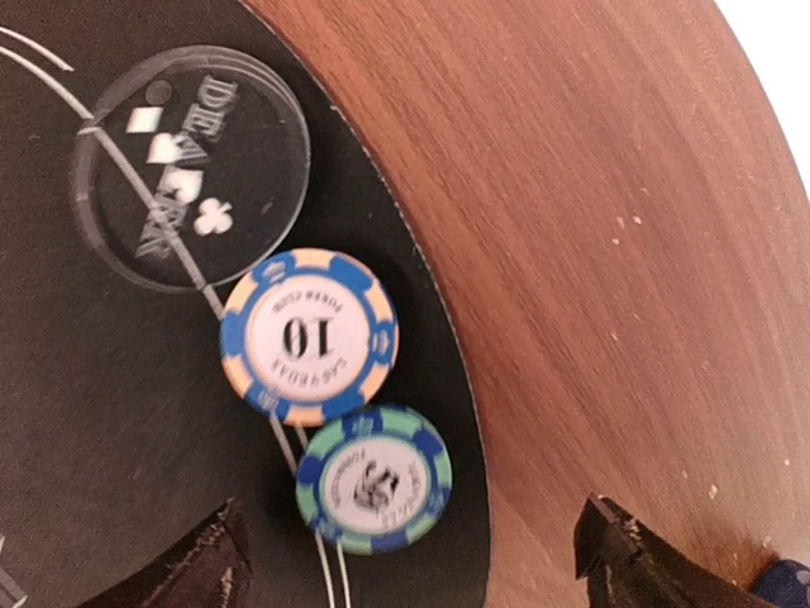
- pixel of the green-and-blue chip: 373,479
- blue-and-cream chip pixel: 309,336
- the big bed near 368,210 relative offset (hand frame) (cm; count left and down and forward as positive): can't see any big bed
